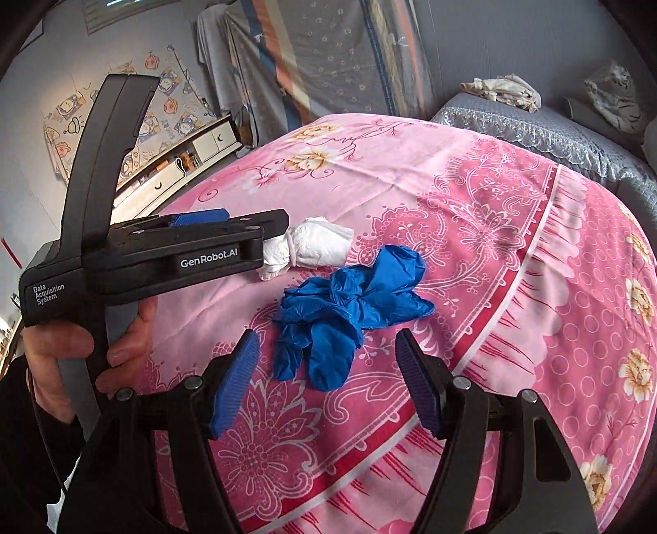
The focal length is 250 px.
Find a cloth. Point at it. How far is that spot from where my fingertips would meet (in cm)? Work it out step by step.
Where the fingertips would meet: pixel (330, 336), depth: about 12.9 cm
Cloth: pixel (325, 316), depth: about 14.6 cm
Ahead = object depth - fingertip depth = 14.6 - 12.9 = 1.7 cm
Right of the fingertips: about -0.3 cm
Down from the fingertips: about -0.8 cm
Straight-line distance = sqrt(ahead^2 + right^2 + down^2) = sqrt(1.7^2 + (-0.3)^2 + (-0.8)^2) = 1.9 cm
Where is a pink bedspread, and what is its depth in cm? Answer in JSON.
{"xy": [539, 280], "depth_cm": 13.8}
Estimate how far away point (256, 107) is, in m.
1.95
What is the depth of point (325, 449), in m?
0.11
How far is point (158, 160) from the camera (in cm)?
181.0
